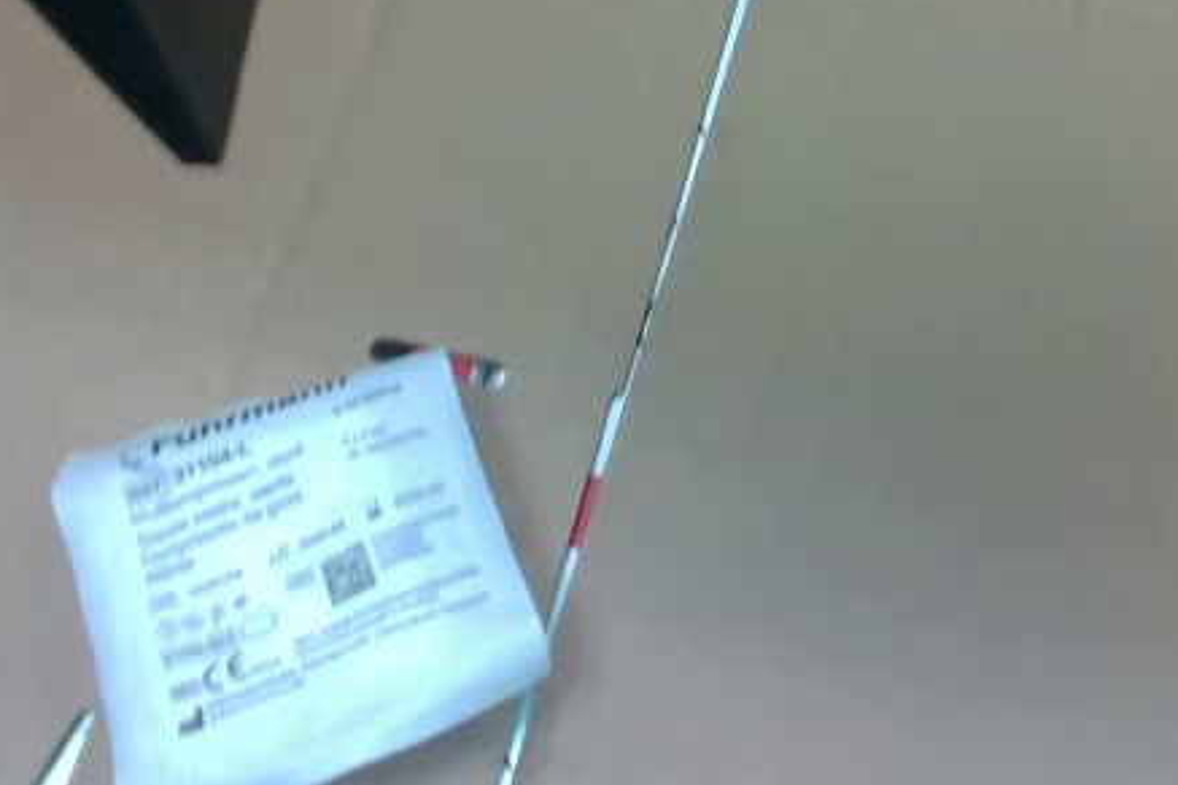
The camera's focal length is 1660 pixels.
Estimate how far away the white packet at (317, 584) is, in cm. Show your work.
Actual span ≈ 6.9 cm
Edge pixels: (93, 649), (502, 532)
Span in pixels = sqrt((502 - 93)^2 + (649 - 532)^2) = 425 px
Depth = focal length * actual span / span in pixels = 1660 * 6.9 / 425 = 27.0 cm
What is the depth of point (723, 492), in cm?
31.7
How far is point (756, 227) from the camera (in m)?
0.341
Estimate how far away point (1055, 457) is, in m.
0.319
